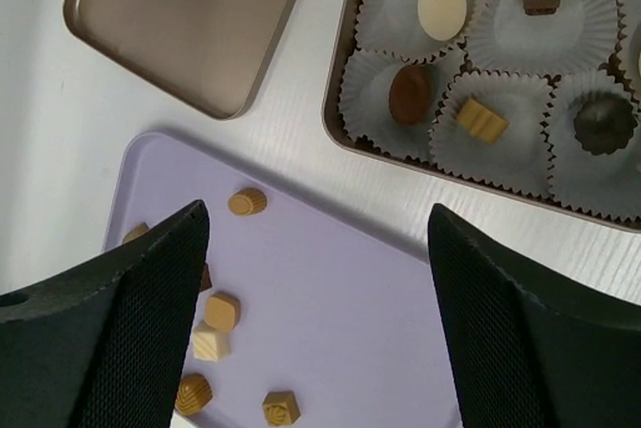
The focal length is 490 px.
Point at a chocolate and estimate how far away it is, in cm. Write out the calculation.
Pixel: (605, 124)
Opposite edges: (595, 97), (614, 153)
Size in the image = √((614 − 595)² + (153 − 97)²) = 59 px
True size ≈ 3.1 cm
Depth = focal length × true size ÷ size in the image = 490 × 3.1 ÷ 59 = 25.7 cm
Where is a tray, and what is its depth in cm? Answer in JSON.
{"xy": [339, 327], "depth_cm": 34.6}
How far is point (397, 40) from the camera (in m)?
0.30
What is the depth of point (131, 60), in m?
0.38
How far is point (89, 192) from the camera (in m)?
0.42
